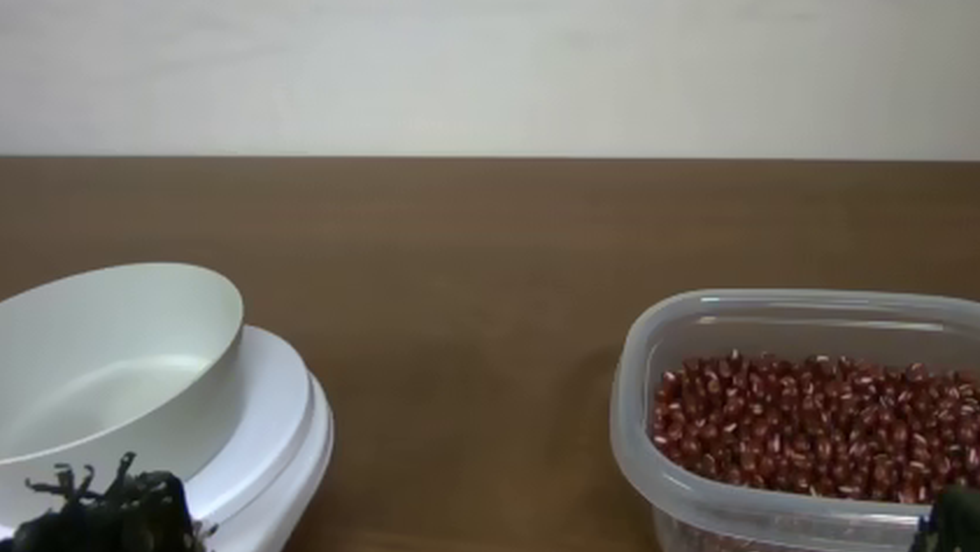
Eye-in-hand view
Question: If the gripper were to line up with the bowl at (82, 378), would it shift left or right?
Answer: left

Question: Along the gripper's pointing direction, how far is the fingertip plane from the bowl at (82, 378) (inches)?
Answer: 7.8

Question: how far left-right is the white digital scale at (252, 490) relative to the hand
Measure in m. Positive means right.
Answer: -0.118

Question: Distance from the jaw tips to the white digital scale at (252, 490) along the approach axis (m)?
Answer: 0.145

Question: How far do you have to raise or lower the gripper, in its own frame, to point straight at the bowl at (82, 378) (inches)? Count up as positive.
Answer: -4.7

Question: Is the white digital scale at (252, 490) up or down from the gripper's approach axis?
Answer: down

